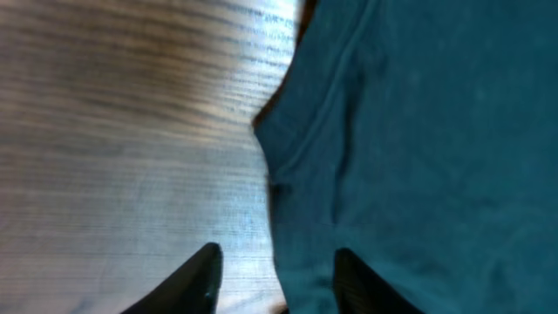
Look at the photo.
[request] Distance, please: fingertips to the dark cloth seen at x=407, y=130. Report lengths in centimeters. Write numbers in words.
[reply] ten centimetres
